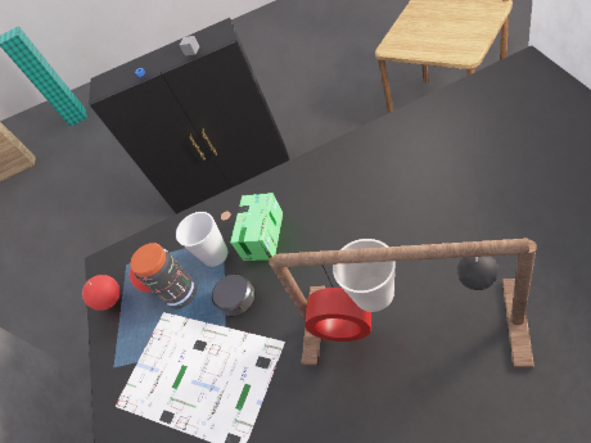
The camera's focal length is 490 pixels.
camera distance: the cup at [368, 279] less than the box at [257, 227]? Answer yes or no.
yes
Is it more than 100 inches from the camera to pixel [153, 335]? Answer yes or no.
no
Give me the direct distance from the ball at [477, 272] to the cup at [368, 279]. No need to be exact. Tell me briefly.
7 inches or so.
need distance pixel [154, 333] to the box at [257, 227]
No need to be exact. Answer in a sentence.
It comes to 12 inches.
